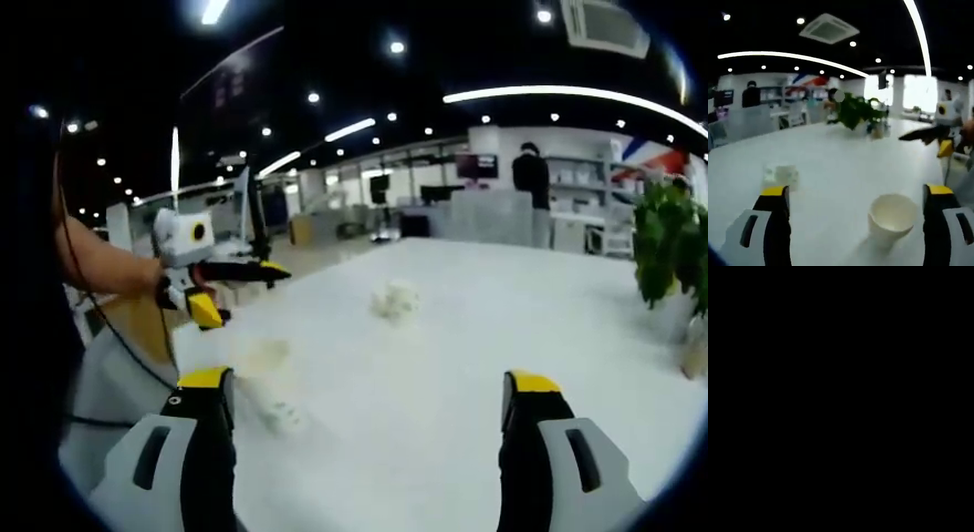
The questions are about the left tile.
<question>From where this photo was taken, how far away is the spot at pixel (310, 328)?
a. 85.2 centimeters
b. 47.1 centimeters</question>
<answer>b.</answer>
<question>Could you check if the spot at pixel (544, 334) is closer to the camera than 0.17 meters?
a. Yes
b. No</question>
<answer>b.</answer>
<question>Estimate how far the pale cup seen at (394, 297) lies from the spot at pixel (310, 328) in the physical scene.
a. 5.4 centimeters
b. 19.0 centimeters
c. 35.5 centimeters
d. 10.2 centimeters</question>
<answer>b.</answer>
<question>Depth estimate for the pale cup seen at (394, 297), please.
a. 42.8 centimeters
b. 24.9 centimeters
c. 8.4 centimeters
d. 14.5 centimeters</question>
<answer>a.</answer>
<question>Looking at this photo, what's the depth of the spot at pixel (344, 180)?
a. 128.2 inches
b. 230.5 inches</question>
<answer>b.</answer>
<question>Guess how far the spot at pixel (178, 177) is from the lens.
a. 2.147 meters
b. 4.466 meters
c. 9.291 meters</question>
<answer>b.</answer>
